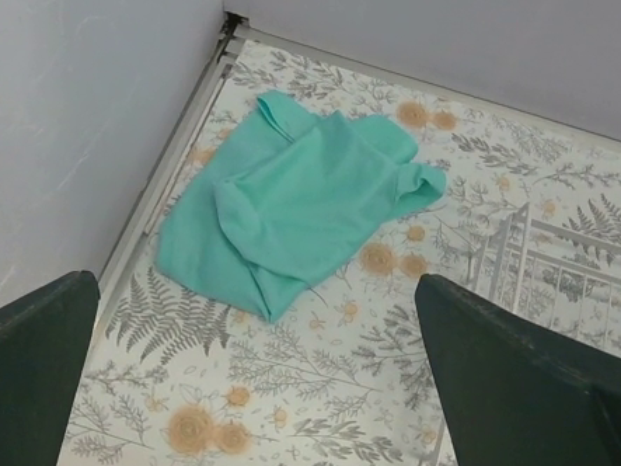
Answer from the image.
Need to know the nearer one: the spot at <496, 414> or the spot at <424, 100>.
the spot at <496, 414>
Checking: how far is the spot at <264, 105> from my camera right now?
about 26.2 inches
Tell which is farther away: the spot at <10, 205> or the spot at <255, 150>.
the spot at <255, 150>
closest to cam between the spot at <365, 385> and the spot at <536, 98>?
the spot at <365, 385>
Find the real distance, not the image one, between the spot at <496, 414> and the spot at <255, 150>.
about 22.0 inches
